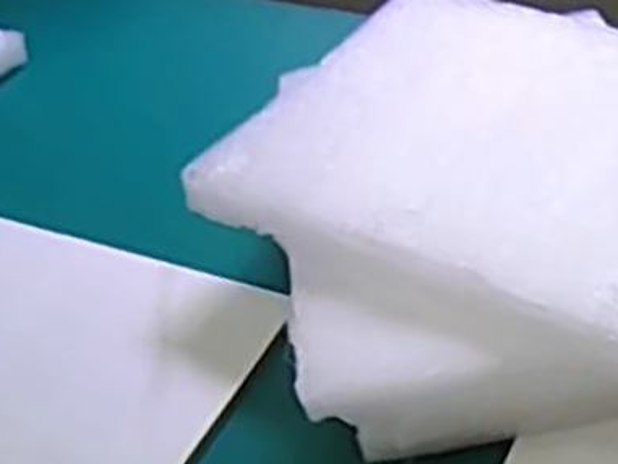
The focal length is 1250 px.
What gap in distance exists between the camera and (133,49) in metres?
1.148

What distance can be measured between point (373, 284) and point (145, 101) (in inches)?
28.03

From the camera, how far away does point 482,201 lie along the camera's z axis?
52.0cm

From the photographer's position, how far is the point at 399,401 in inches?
19.34

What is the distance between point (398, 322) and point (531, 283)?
54 millimetres

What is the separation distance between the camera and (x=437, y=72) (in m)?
0.604

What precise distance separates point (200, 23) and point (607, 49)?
0.631 meters

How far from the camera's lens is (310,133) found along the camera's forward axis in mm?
576

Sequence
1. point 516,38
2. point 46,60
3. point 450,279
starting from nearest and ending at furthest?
point 450,279 < point 516,38 < point 46,60

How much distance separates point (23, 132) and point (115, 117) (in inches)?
3.41

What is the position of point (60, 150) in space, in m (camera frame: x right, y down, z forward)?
(-0.228, -0.075, 1.153)

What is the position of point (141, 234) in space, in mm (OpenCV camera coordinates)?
(-158, 2, 1190)

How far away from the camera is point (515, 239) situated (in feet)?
1.640

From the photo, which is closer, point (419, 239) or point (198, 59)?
point (419, 239)

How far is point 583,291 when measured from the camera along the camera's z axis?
1.555ft

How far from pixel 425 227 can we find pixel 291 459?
113 millimetres

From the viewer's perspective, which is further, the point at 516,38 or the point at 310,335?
the point at 516,38

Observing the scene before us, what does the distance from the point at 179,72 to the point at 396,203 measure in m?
0.683

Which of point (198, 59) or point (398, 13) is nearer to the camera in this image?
point (398, 13)

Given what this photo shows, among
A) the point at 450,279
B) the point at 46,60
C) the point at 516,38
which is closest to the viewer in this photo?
the point at 450,279

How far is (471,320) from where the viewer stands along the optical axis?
483 millimetres

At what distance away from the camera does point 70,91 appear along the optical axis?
113.5cm

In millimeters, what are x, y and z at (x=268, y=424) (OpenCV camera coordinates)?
(-17, 81, 537)
